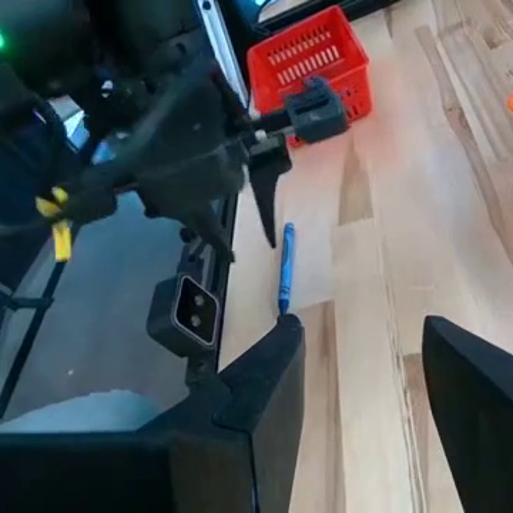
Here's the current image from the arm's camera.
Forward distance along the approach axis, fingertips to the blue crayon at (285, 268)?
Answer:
247 millimetres
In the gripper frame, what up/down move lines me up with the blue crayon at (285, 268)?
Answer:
83 millimetres down
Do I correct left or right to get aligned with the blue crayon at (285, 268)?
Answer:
Left
